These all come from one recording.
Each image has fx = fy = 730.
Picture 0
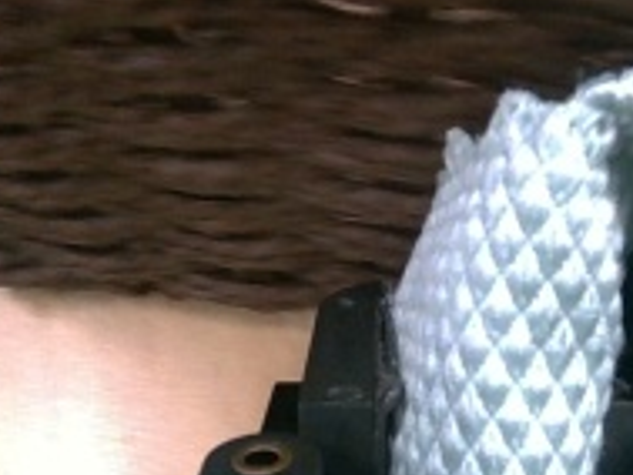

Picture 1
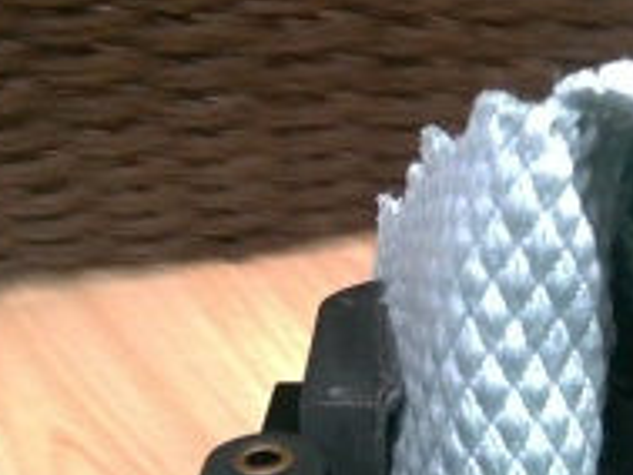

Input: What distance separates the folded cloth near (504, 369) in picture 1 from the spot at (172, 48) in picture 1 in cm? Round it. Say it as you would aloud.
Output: Fourteen centimetres
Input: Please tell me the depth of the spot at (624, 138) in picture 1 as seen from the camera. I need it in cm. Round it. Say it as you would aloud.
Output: Seven centimetres
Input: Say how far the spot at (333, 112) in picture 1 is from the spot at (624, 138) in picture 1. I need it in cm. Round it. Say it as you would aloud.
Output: Fifteen centimetres
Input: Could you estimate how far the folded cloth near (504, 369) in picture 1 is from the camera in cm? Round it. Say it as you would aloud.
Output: Seven centimetres
